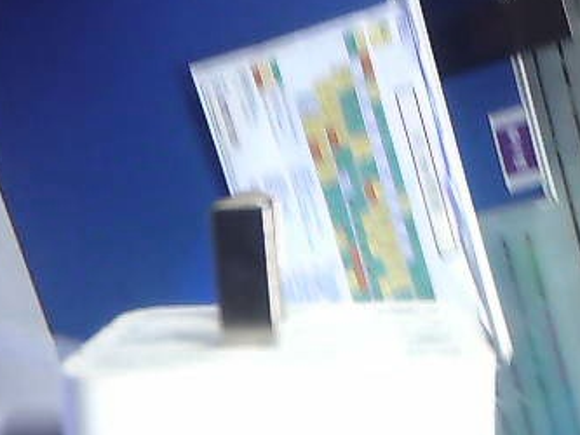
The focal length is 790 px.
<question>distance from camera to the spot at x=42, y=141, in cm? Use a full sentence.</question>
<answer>In this image, the depth of the spot at x=42, y=141 is roughly 74 cm.</answer>
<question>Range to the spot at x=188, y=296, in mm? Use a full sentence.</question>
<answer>The depth of the spot at x=188, y=296 is 714 mm.</answer>
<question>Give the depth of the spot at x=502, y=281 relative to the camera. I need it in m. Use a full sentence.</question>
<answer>The spot at x=502, y=281 lies at roughly 1.64 m from the camera.</answer>
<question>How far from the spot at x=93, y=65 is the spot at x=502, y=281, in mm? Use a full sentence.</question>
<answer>Between the spot at x=502, y=281 and the spot at x=93, y=65, the distance is 1142 mm.</answer>
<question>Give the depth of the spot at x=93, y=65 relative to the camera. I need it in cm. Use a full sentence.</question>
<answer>The camera sees the spot at x=93, y=65 at a depth of 71 cm.</answer>
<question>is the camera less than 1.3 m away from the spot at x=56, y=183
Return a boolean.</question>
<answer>True</answer>
